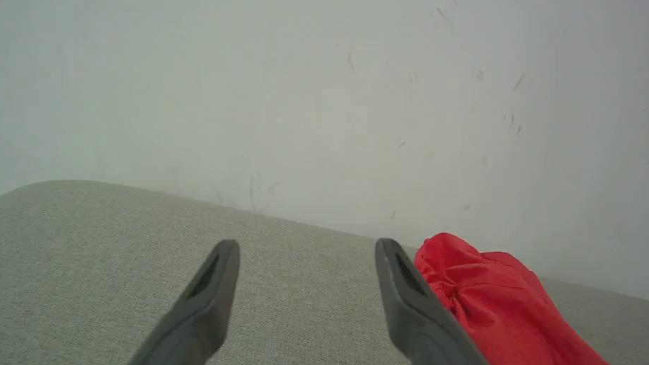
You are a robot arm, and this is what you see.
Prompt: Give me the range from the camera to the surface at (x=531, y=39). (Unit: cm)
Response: 53 cm.

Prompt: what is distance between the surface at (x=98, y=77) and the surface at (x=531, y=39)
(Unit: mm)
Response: 682 mm.

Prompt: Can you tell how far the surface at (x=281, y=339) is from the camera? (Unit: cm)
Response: 27 cm.

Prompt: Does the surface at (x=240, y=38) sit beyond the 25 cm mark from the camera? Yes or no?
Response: Yes.

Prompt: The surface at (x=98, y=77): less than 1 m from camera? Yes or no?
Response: Yes.

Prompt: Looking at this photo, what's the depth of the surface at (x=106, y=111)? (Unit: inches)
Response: 23 in.

